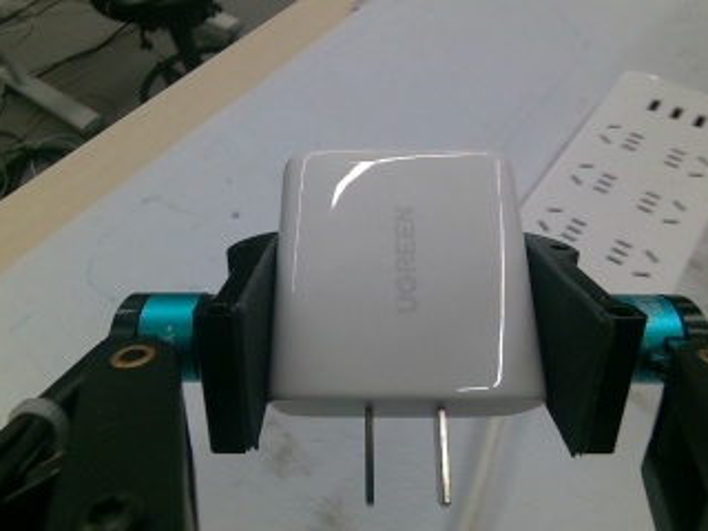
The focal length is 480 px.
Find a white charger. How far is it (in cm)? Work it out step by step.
Pixel: (403, 326)
Endpoints: (276, 325), (534, 329)
Size in the image = √((534 - 276)² + (329 - 325)²) = 258 px
Physical size ≈ 4.9 cm
Distance = focal length · physical size / size in the image = 480 · 4.9 / 258 = 9.1 cm
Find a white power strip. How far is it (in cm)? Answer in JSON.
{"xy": [622, 202], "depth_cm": 27.0}
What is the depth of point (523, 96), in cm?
37.2
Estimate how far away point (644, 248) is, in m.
0.252
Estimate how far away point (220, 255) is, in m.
0.306
